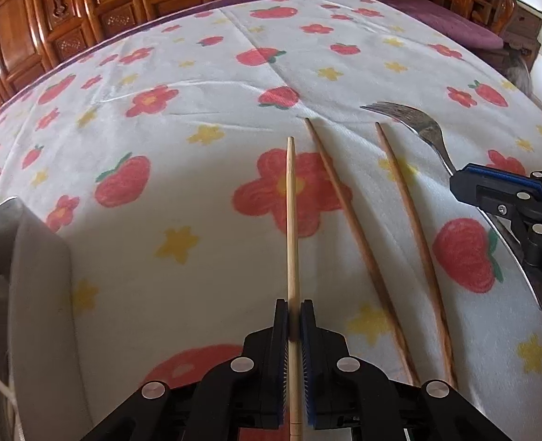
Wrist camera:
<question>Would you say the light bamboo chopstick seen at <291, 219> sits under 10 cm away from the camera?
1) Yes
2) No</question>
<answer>2</answer>
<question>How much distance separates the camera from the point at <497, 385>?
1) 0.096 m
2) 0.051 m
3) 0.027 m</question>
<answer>1</answer>
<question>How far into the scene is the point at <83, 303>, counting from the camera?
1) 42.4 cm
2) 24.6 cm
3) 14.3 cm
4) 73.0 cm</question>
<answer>3</answer>
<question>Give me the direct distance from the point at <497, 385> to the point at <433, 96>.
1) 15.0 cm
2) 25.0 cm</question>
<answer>2</answer>
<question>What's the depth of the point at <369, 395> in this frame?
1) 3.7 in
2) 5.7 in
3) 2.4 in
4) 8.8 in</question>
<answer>3</answer>
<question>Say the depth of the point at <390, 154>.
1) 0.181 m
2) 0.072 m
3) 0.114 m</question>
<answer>1</answer>
